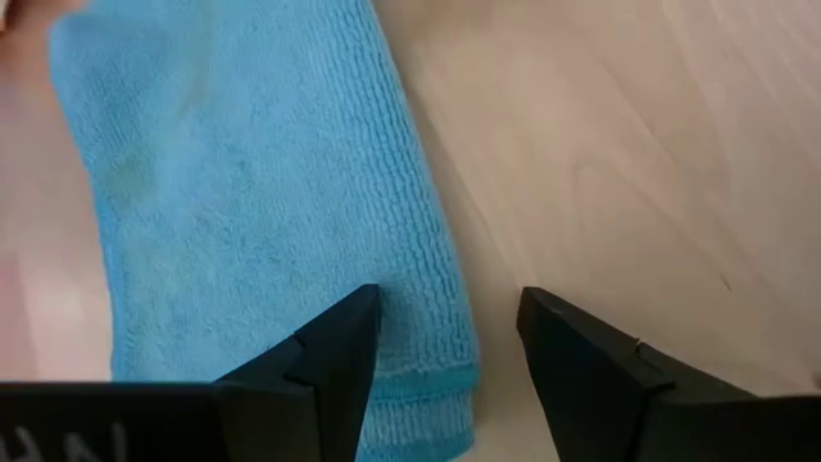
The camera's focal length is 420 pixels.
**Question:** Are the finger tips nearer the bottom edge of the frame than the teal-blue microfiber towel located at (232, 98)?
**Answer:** yes

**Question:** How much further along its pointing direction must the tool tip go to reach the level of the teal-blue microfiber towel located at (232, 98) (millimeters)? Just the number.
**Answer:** 58

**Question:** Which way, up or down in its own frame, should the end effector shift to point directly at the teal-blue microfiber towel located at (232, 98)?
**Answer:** up

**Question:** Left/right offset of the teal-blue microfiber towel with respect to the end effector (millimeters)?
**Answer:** 75 to the left

